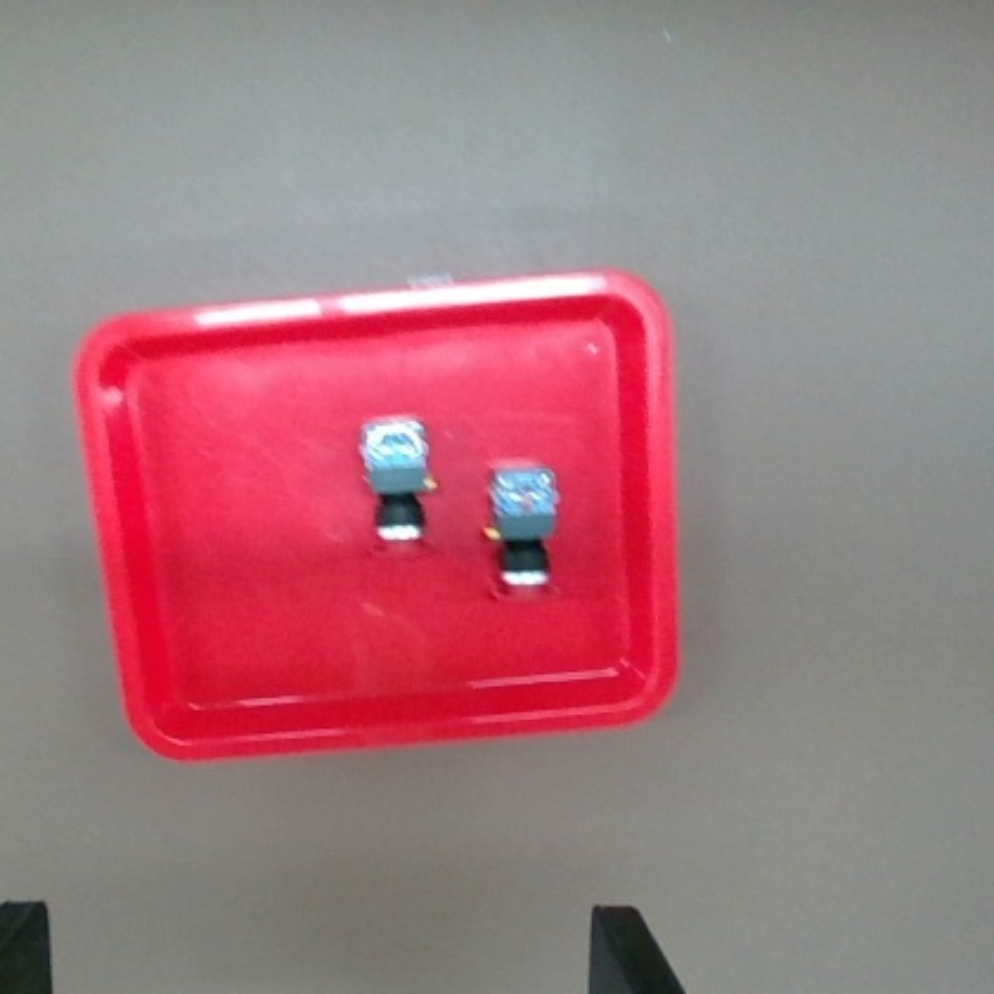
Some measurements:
| the red tray at (275, 633) observed depth | 57 cm |
| side offset the red tray at (275, 633) | Left: 6 cm |
